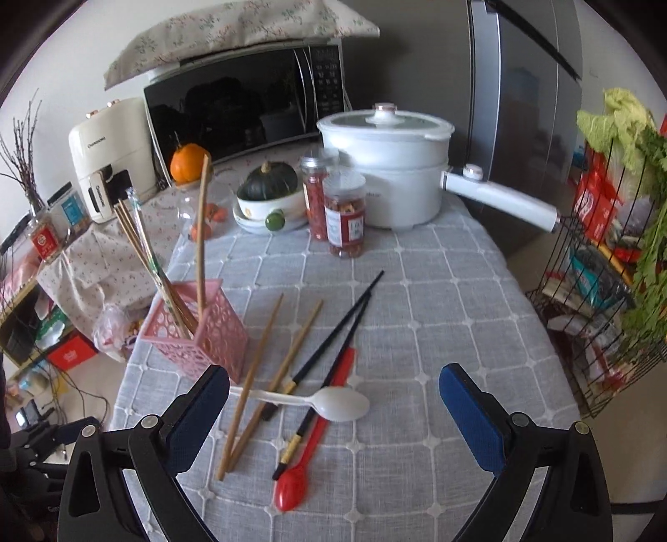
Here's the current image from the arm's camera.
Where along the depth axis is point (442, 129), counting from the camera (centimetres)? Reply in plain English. The camera is separated from point (442, 129) by 30.4 centimeters.
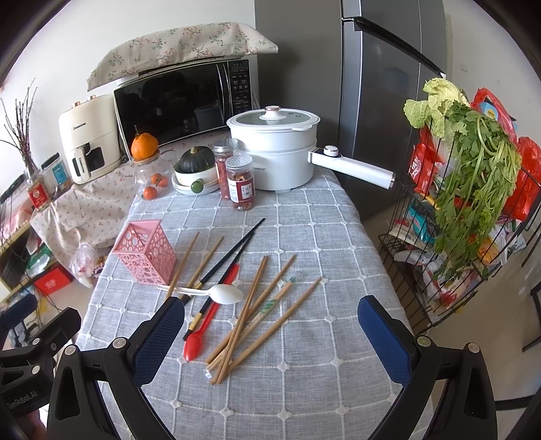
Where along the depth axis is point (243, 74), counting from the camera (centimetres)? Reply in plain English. The camera is separated from point (243, 74) by 52.7 centimeters.
